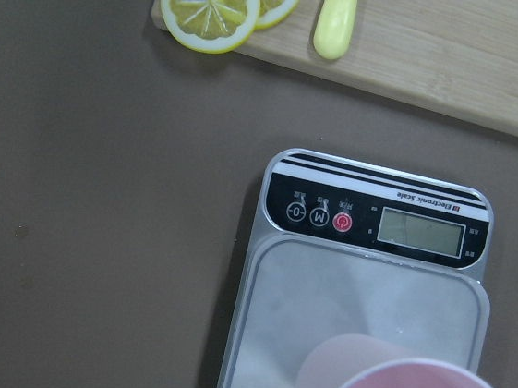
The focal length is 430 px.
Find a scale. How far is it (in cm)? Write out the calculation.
Position in the image: (361, 248)
Edges: (239, 292), (481, 346)
Size in pixels = √((481 - 239)² + (346 - 292)²) = 248 px
Real size ≈ 14.6 cm
Depth = focal length × real size / size in pixels = 430 × 14.6 / 248 = 25.3 cm
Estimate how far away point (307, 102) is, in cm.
28.3
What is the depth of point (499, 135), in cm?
29.3
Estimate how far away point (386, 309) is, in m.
0.247
